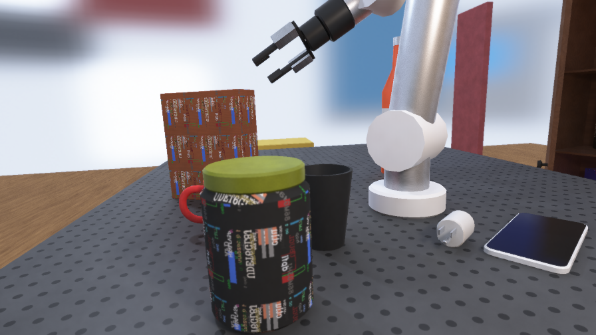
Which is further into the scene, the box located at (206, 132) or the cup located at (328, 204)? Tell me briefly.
The farther one is the box.
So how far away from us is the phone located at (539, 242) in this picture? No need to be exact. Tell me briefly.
The camera is 36cm from the phone located at (539, 242).
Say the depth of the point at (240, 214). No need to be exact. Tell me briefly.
22cm.
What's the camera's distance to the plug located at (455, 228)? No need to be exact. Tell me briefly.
Close to 36cm.
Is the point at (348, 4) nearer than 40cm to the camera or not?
No
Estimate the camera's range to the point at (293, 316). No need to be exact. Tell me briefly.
25cm, roughly.
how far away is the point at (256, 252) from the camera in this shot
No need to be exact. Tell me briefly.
That's 23cm.
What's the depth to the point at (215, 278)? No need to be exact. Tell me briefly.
About 25cm from the camera.
